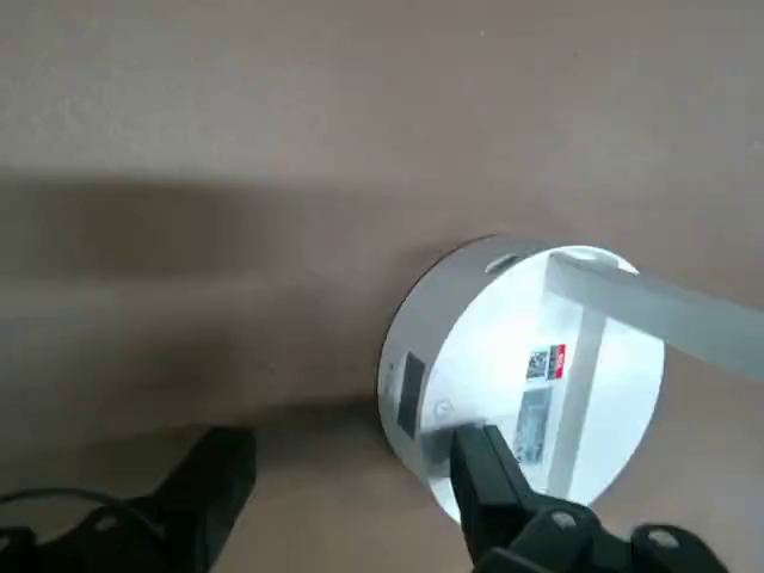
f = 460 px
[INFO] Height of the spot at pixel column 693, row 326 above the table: 9 cm
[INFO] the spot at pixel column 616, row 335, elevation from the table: 4 cm
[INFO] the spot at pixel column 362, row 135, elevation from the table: 0 cm
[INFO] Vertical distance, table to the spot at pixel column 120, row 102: 0 cm
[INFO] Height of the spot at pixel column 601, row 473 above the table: 4 cm
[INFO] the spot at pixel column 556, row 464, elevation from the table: 3 cm
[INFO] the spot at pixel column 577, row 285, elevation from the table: 5 cm
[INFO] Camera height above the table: 16 cm
